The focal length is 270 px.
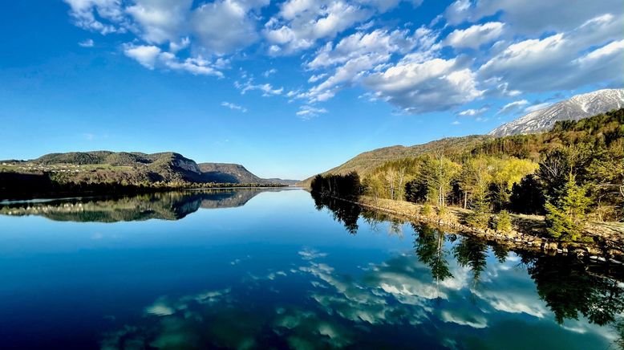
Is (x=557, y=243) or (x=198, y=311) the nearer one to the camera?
(x=198, y=311)

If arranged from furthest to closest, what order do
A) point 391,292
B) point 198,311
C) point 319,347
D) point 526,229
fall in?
point 526,229
point 391,292
point 198,311
point 319,347

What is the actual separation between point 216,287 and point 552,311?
75.2ft

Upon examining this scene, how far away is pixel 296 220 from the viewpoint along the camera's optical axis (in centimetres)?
6244

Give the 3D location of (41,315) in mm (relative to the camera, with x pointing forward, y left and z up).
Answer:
(15430, 15306, -7959)

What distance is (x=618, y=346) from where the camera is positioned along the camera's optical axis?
46.4 ft

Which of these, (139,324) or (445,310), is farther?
(445,310)

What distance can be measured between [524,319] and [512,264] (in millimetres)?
13243

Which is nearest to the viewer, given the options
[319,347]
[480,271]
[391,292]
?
[319,347]

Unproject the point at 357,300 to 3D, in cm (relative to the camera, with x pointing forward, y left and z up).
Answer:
(1831, -304, -842)

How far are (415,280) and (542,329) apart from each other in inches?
336

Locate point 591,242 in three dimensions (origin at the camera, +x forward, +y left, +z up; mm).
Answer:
(30125, -30857, -7482)

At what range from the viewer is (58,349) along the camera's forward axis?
12.2 m

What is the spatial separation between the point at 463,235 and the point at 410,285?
2564 centimetres

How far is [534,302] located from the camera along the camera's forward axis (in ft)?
63.7

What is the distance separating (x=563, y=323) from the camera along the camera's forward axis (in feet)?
53.7

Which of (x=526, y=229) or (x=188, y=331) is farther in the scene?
(x=526, y=229)

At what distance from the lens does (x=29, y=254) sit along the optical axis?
99.2 feet

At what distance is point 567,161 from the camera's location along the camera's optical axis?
37.5 meters

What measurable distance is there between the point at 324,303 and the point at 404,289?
6.99 metres

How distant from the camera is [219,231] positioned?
1820 inches

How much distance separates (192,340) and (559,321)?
69.3 ft

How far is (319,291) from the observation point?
1980 cm
